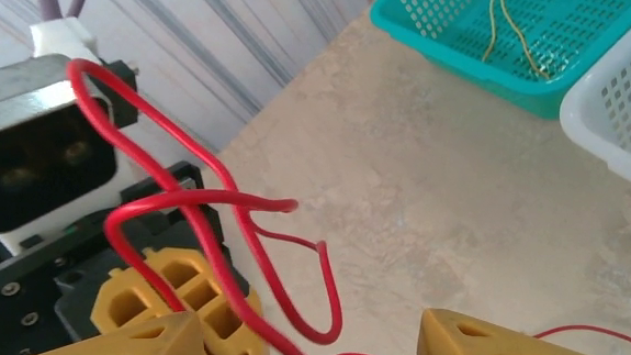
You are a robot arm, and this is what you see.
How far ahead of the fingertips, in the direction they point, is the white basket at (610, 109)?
about 10.8 inches
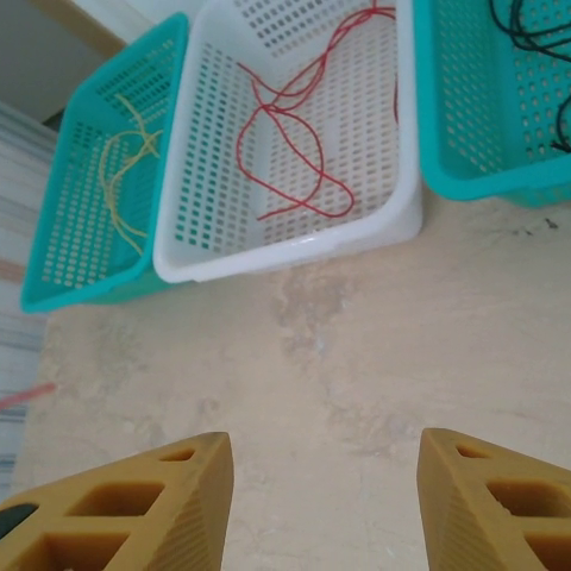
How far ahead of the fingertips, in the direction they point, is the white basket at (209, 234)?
about 14.8 inches
